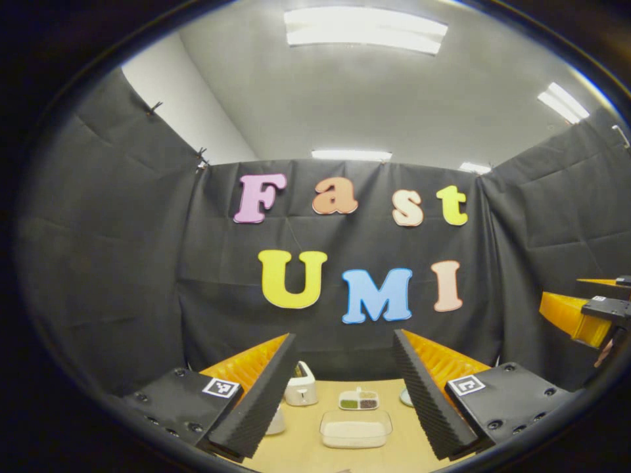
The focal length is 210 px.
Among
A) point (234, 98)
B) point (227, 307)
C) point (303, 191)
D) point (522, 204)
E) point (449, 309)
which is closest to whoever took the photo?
point (522, 204)

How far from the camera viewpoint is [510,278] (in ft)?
2.024

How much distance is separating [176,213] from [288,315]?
1.025 meters

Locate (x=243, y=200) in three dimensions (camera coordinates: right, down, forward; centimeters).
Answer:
(-47.5, -26.7, 129.8)

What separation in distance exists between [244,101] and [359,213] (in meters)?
2.516

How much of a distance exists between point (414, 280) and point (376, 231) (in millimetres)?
384

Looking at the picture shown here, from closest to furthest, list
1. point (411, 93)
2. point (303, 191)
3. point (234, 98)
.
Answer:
point (303, 191), point (411, 93), point (234, 98)

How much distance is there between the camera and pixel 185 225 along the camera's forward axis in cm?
125.6

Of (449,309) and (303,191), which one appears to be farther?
(303,191)

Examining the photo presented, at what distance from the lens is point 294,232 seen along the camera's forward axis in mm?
1200

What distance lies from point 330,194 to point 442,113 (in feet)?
7.504

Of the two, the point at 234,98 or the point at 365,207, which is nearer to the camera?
the point at 365,207

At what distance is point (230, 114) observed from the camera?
95.09 inches

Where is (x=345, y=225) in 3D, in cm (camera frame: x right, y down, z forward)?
(16.8, -7.4, 117.6)

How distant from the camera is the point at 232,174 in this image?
137.9cm

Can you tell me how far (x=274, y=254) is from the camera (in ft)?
3.807

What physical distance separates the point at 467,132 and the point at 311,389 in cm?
356.9

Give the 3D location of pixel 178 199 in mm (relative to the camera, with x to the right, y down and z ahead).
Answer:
(-949, -286, 1195)

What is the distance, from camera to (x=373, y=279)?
42.11 inches

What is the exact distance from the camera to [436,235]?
1096 mm

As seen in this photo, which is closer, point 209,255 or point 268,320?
point 268,320

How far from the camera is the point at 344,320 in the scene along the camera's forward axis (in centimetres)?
102.4

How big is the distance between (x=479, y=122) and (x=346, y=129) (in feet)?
6.432
